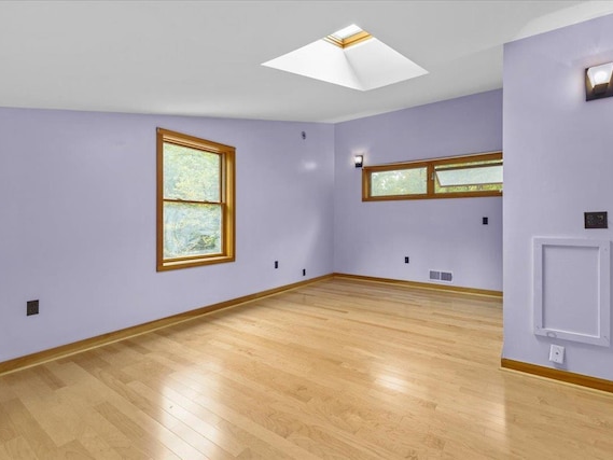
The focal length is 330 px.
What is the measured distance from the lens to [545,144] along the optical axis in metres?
2.24

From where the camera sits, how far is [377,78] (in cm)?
341

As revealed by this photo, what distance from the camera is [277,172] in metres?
4.87

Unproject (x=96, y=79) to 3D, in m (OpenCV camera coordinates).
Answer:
(-1.42, -1.02, 2.25)

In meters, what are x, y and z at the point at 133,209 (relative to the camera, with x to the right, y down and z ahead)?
(-1.70, -0.20, 3.25)

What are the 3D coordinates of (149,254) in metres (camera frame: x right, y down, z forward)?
(-1.60, 0.25, 3.38)

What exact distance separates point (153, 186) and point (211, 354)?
5.92ft

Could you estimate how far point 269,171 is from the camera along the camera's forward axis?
4.76 meters

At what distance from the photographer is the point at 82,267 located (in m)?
2.91

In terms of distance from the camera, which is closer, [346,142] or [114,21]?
[114,21]

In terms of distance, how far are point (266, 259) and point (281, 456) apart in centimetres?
327

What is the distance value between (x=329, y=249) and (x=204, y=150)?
9.25 ft

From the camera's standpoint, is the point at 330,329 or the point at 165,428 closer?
the point at 165,428

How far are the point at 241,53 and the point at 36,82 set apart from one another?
4.34 ft

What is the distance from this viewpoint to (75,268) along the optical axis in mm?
2867

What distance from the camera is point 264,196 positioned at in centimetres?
468

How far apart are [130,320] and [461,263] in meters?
4.16

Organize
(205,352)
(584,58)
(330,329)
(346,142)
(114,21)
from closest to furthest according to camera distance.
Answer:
(114,21) → (584,58) → (205,352) → (330,329) → (346,142)

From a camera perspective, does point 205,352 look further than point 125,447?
Yes

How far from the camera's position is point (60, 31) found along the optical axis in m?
1.64

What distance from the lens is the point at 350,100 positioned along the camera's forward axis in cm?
389

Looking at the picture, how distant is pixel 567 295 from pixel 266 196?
11.7 feet

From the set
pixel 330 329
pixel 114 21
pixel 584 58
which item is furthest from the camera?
pixel 330 329
